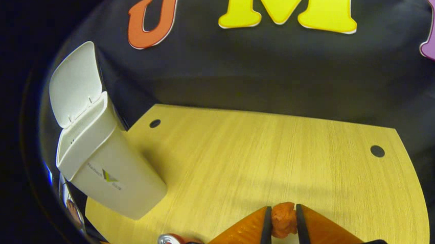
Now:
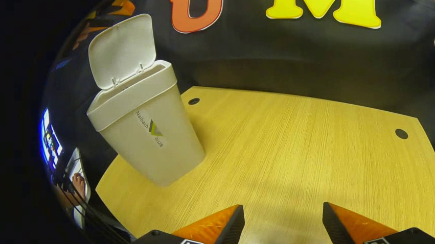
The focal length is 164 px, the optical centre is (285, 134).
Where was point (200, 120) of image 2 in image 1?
[160, 147]
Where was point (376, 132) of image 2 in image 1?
[349, 152]
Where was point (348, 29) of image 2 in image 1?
[317, 36]
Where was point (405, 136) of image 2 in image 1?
[381, 153]
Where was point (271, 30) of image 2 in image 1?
[228, 42]
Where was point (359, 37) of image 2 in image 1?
[330, 44]
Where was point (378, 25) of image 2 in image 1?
[352, 29]
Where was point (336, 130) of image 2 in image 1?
[303, 153]
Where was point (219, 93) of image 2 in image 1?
[181, 112]
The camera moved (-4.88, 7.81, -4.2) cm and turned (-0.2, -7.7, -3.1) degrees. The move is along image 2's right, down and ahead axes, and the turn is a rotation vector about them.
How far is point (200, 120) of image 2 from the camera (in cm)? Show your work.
In image 1: (160, 147)
Lens distortion: too large to triangulate
Depth ≈ 51.6 cm
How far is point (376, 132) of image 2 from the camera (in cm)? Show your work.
In image 1: (349, 152)
Lens distortion: too large to triangulate
Depth ≈ 47.9 cm
